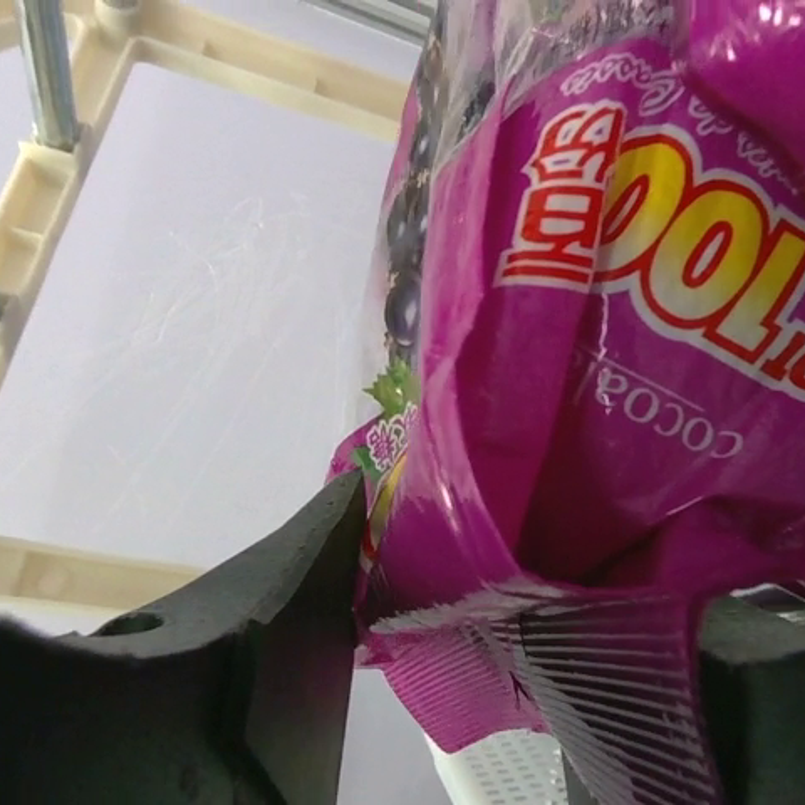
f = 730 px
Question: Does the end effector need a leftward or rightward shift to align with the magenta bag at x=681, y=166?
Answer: Right, that's it.

